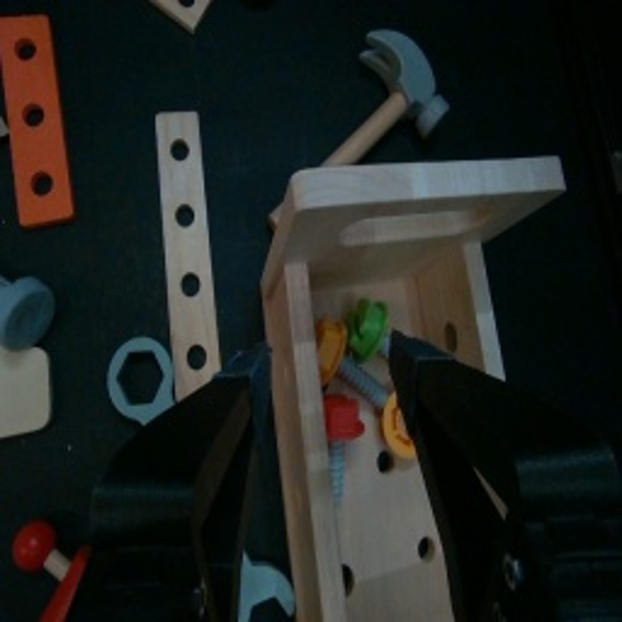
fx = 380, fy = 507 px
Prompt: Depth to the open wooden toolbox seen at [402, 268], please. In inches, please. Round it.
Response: Somewhere near 9 inches.

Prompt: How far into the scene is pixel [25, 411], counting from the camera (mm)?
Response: That's 204 millimeters.

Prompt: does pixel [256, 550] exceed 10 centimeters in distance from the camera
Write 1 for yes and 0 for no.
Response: 1

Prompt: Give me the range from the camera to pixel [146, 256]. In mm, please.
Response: That's 233 millimeters.

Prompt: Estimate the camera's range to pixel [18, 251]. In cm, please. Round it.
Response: 22 centimeters from the camera.

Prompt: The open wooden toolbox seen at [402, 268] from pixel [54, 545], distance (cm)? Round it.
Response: Best guess: 22 centimeters.

